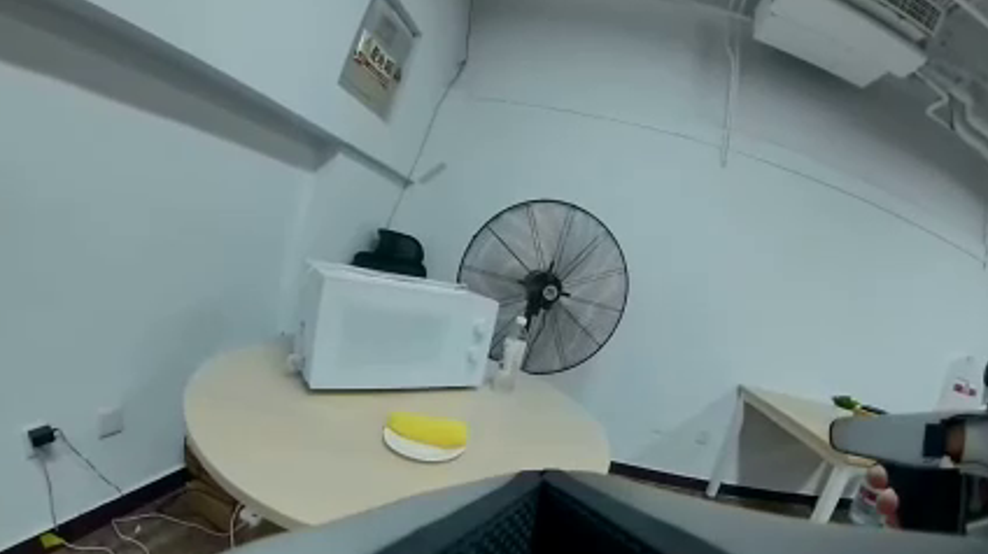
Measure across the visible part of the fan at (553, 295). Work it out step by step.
Real span ~ 78.1 cm
Edge pixels: (514, 205), (582, 361)
Span in the image = sqrt((582 - 514)**2 + (361 - 205)**2) = 170 px
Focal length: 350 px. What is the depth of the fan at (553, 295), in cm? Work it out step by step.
Depth = focal length * real span / span in the image = 350 * 78.1 / 170 = 160.8 cm
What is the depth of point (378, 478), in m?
0.48
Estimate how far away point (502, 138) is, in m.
2.03
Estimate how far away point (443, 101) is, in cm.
204.6
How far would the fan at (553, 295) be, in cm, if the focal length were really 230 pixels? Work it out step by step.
Depth = focal length * real span / span in the image = 230 * 78.1 / 170 = 105.7 cm
